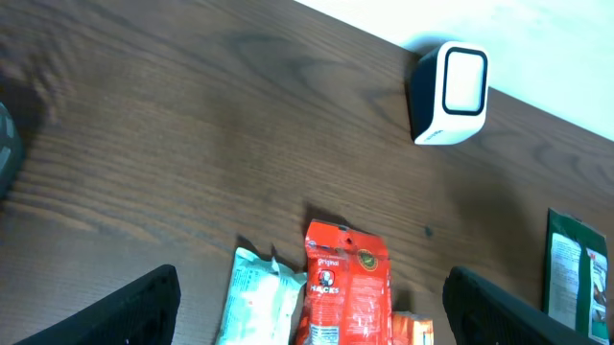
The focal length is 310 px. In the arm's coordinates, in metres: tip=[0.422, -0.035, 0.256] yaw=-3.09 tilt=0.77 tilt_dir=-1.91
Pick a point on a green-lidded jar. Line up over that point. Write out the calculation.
Green-lidded jar: at (11, 147)
Where the gripper would land: (221, 259)
Gap right in the picture ≈ -0.192 m
Gap up in the picture ≈ 0.097 m
Picture right, in the arm's axes = (cos(yaw), sin(yaw)) = (cos(-3.09), sin(-3.09)) = (-0.999, -0.052)
Picture up, in the arm's axes = (-sin(yaw), cos(yaw)) = (0.052, -0.999)
Move = gap right × picture right + gap up × picture up = -0.192 × (-0.999, -0.052) + 0.097 × (0.052, -0.999) = (0.197, -0.087) m
Target = tip + move = (0.422, -0.035) + (0.197, -0.087) = (0.619, -0.122) m
Distance to move = √(0.197² + (-0.087)²) = 0.215 m
Lined up to begin with (within 0.02 m)? 0.215 ≥ 0.02, so no
